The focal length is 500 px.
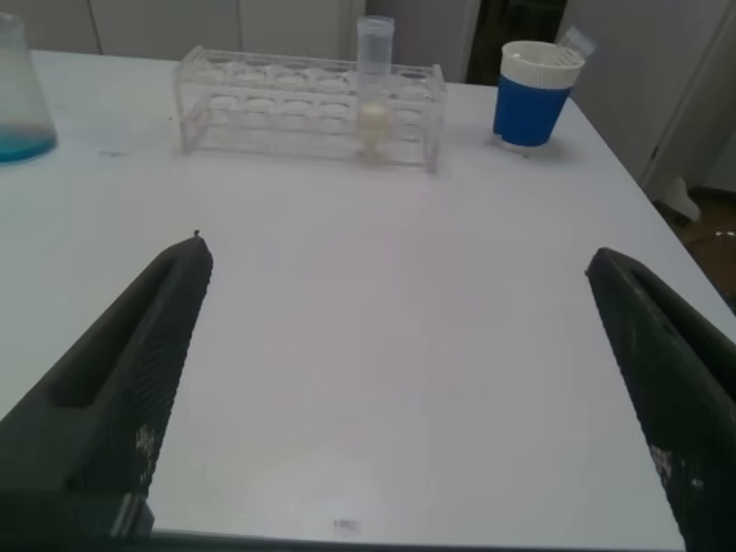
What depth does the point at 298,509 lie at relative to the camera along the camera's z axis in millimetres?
223

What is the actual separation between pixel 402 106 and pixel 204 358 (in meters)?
0.299

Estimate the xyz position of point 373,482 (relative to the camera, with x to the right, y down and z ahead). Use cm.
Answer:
(0.3, 9.9, 23.6)

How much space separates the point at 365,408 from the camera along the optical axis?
0.267 m

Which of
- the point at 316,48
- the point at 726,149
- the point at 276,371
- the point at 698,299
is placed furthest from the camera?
the point at 726,149

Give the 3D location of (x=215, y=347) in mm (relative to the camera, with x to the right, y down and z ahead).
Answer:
(-90, 42, 292)

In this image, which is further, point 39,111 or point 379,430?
point 39,111

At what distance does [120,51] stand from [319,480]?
58.33 inches

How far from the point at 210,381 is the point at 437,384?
5.01 inches

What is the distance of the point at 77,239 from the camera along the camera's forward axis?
0.357 metres

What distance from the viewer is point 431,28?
3.870 feet

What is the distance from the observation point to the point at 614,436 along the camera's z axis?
266mm

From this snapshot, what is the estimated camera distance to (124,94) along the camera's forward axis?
0.555 meters

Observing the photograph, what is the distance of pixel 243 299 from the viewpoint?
0.323 meters

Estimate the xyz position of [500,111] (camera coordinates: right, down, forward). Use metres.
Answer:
(0.133, -0.165, 0.504)

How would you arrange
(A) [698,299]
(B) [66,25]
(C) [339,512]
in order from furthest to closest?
(B) [66,25] → (A) [698,299] → (C) [339,512]

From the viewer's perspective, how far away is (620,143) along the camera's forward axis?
156.3 cm

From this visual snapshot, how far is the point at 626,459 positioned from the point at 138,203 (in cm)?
38.1

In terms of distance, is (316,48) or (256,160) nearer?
(256,160)

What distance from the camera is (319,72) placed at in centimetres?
47.9

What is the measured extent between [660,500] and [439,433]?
4.32 inches

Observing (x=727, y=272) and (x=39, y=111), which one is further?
(x=727, y=272)

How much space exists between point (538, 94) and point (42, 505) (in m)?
0.501
